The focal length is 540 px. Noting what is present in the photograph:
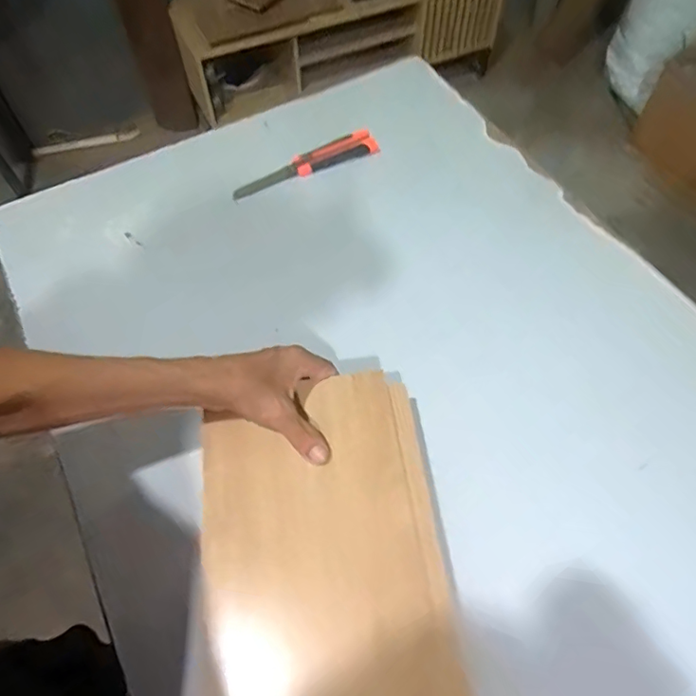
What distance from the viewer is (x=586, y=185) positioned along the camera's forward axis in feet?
7.386

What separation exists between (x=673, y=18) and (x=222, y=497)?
2.216 m

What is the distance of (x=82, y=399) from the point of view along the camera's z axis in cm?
39.1

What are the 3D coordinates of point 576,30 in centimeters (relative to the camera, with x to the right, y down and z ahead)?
(99.7, -138.7, 234.0)

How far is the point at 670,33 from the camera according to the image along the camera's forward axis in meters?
1.851

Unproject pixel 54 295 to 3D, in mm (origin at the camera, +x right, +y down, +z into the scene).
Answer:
(-352, -63, 642)

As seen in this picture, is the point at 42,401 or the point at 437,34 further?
the point at 437,34

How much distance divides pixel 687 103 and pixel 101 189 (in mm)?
2070

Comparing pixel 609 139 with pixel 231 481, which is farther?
pixel 609 139

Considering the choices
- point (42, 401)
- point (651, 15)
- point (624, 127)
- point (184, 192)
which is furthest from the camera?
point (624, 127)

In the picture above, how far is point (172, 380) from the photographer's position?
1.349 feet

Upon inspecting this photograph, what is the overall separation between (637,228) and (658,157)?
0.882 feet

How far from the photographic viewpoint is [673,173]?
2055 mm

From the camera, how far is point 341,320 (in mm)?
629

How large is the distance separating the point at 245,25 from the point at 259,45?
2.84 inches

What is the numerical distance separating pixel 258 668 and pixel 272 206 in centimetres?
52.7

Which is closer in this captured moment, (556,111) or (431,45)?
(431,45)

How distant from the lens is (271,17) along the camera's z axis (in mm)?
1652

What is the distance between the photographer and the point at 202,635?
42.1 cm

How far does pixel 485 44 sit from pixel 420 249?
1.719 metres

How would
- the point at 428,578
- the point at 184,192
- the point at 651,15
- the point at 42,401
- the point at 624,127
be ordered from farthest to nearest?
the point at 624,127 > the point at 651,15 > the point at 184,192 > the point at 428,578 > the point at 42,401

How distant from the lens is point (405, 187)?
728 mm

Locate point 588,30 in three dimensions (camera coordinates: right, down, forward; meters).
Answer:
(1.048, -1.383, 2.334)
